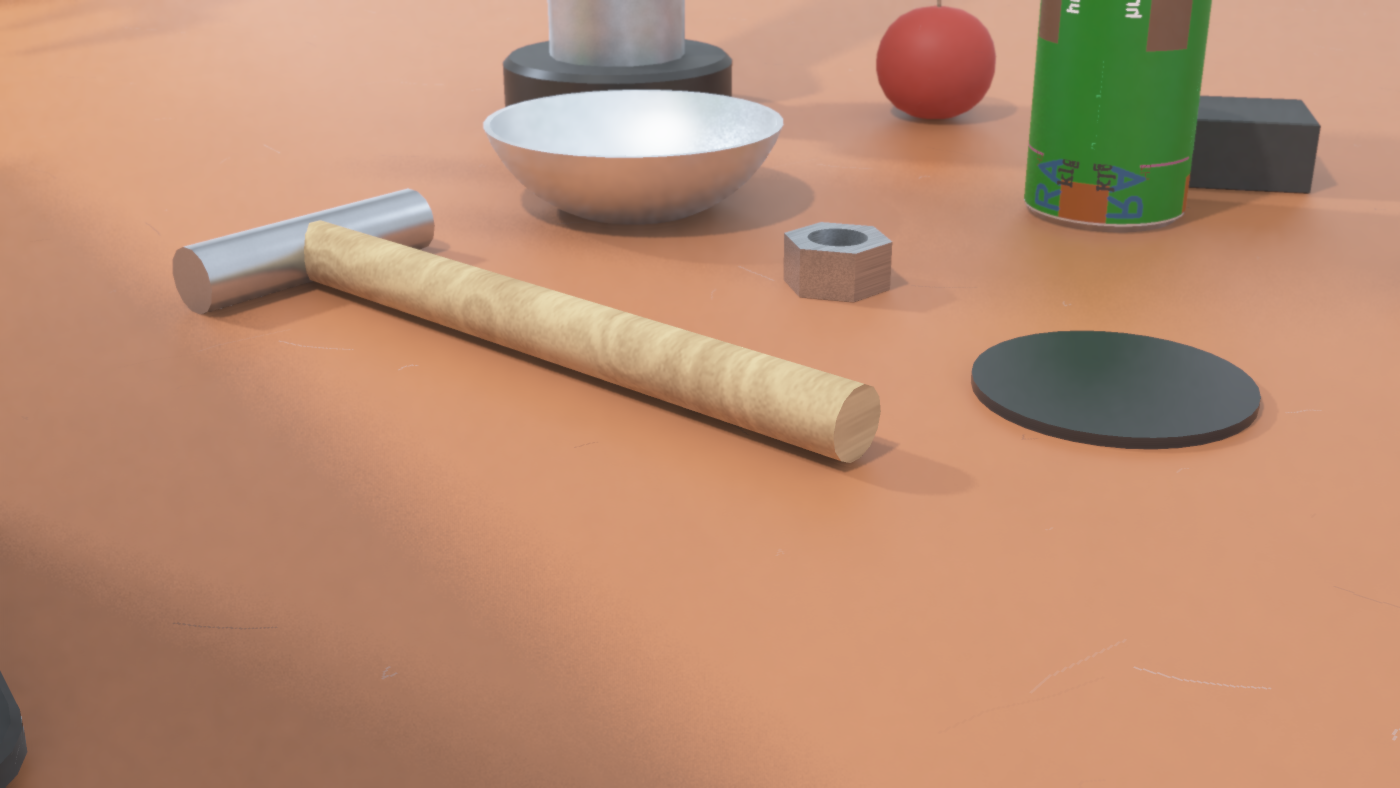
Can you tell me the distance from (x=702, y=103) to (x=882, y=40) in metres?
0.17

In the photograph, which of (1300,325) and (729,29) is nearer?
(1300,325)

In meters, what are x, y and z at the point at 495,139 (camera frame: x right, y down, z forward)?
(-0.092, -0.114, 0.681)

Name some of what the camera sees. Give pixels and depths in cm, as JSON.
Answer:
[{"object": "coaster", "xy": [1115, 389], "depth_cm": 50.8}, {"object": "nut", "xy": [837, 261], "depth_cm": 59.5}]

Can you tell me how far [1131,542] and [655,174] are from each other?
0.31 metres

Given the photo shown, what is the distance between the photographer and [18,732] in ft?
1.06

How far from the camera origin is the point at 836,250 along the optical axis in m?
0.60

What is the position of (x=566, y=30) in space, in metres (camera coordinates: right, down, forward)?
(-0.077, -0.209, 0.872)

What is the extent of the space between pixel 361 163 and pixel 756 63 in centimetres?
35.4

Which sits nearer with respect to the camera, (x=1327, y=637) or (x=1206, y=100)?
(x=1327, y=637)

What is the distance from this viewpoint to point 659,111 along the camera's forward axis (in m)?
0.77

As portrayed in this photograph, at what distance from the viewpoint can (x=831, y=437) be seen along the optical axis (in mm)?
452

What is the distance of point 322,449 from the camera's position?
1.558ft

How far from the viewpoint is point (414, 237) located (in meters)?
0.65

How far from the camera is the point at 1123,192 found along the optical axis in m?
0.68

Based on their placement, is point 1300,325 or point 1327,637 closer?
point 1327,637

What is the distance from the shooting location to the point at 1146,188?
0.68 meters

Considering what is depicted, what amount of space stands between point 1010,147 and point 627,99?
217 mm
